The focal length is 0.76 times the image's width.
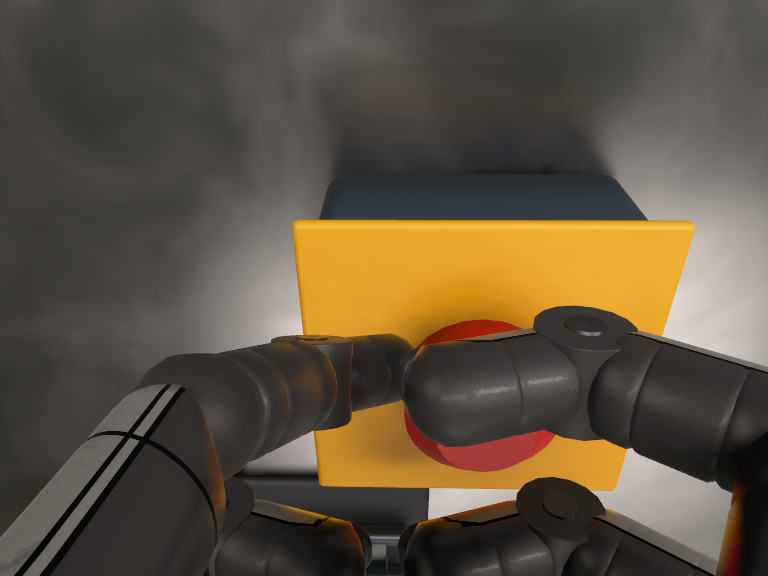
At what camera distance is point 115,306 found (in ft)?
0.768

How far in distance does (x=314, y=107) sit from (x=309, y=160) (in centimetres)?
1.8

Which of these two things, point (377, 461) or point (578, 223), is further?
point (377, 461)

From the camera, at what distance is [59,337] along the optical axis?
0.799 feet

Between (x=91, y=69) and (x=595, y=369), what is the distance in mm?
177

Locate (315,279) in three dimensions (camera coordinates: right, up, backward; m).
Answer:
(-0.019, 0.002, -0.167)

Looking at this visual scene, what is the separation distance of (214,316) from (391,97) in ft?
0.367

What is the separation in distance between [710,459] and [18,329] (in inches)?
10.01

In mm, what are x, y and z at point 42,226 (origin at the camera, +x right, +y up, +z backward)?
(-125, 23, -216)

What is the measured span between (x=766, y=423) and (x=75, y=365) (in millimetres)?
254

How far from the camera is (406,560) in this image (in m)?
0.103

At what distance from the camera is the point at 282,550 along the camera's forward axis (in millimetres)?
100

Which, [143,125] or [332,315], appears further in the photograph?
[143,125]

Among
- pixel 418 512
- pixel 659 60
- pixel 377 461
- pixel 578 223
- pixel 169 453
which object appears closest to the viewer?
pixel 169 453

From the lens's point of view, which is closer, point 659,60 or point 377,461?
point 659,60

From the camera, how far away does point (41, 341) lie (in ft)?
0.804

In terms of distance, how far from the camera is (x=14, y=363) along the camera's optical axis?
9.92 inches

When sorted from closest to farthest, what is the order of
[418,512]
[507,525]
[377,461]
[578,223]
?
[507,525], [578,223], [377,461], [418,512]

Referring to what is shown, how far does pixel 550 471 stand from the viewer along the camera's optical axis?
0.679ft

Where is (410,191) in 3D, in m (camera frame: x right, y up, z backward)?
(0.008, 0.030, -0.184)

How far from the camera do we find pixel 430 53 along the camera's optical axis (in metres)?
0.179

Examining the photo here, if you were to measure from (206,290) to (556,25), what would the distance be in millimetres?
154

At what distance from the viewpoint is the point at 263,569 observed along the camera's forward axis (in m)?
0.100
